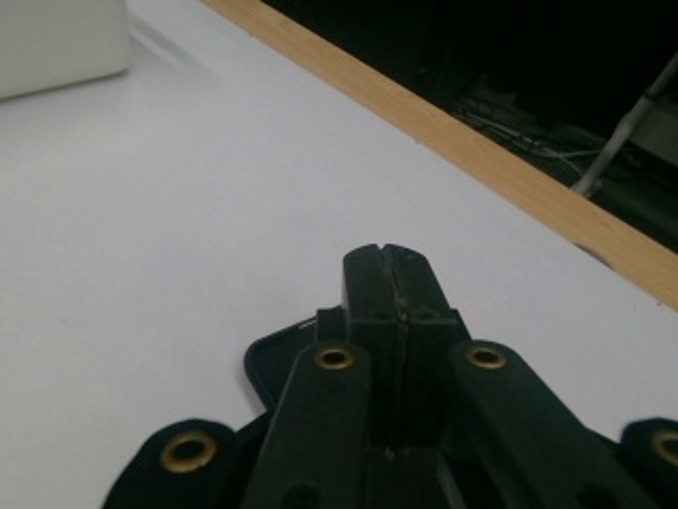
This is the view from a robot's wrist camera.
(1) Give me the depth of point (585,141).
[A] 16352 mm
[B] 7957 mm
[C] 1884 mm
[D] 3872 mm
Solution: C
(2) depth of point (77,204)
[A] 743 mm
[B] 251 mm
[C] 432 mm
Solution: B
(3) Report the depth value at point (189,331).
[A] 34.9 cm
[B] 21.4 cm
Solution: B
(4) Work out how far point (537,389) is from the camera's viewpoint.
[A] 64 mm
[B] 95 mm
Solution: A
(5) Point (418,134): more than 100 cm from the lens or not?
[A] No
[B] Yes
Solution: A
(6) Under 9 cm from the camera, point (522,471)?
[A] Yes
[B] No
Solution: A
